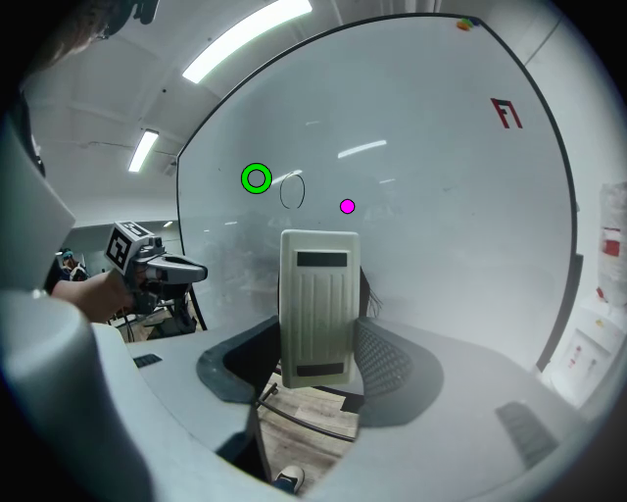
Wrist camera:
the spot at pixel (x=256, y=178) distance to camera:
30.0 centimeters
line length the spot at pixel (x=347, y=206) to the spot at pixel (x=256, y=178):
21.5 centimeters
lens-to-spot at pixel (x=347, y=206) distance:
22.6 centimeters
